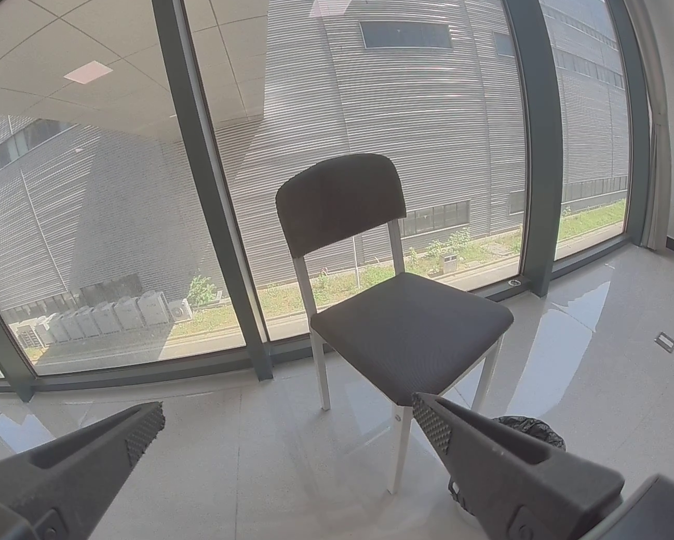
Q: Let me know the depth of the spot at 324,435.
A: About 806mm.
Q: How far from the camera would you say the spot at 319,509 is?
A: About 587mm.
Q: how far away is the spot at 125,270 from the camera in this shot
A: About 868mm.
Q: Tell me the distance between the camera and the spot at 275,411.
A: About 903mm.
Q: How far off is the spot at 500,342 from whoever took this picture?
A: About 632mm.
